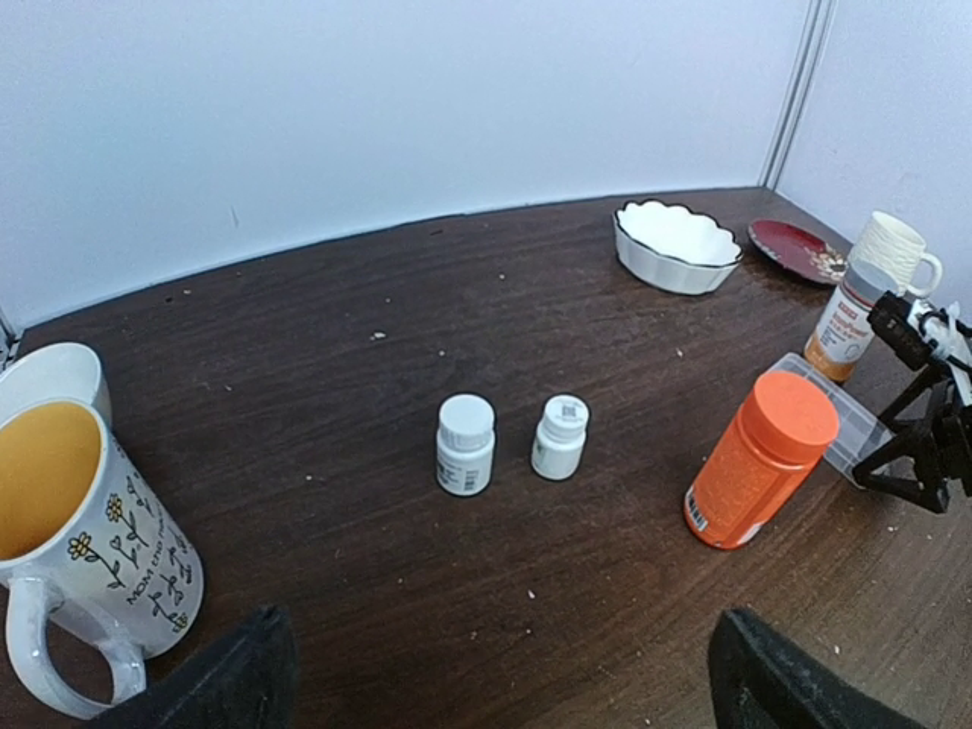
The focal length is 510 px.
**Question:** Moving the orange-capped bottle at 755,463 only sideways to close the gap with the mug, does it go left or right?
**Answer:** left

**Question:** Sorting items by how far they are from the camera, farthest first, does the mug come after the pills at 375,334?
**Answer:** yes

**Question:** If this were one lens of a stereo pair, which would show the larger disparity between left and right images: the mug or the pills at 375,334?
**Answer:** the mug

**Question:** From the camera's view, does putting your hand on the right side of the orange-capped bottle at 755,463 and pushing move the orange-capped bottle at 755,463 toward the mug?
**Answer:** yes

**Question:** Turn the image a quarter turn counterclockwise. Which of the mug or the pills at 375,334 would then be further left?
**Answer:** the pills

**Question:** In the camera view, is neither 'the gripper is left of the pills at 375,334' nor 'the pills at 375,334 is right of the gripper' false?
**Answer:** no

